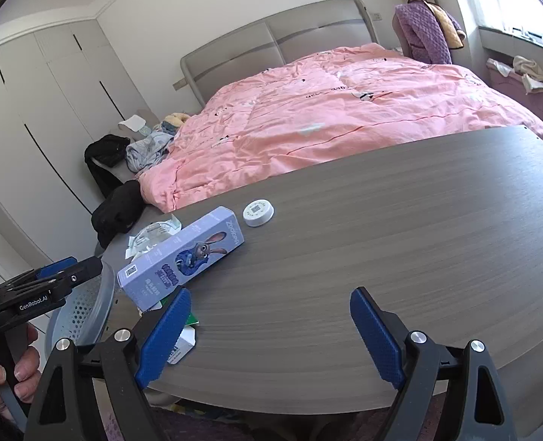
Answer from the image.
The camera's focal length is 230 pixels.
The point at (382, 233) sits 0.211 m from the camera.
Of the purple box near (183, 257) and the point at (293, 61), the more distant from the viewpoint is the point at (293, 61).
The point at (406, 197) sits 0.228 m from the camera.
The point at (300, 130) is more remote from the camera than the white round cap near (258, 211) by 0.316 m.
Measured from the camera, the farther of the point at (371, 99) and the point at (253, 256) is the point at (371, 99).
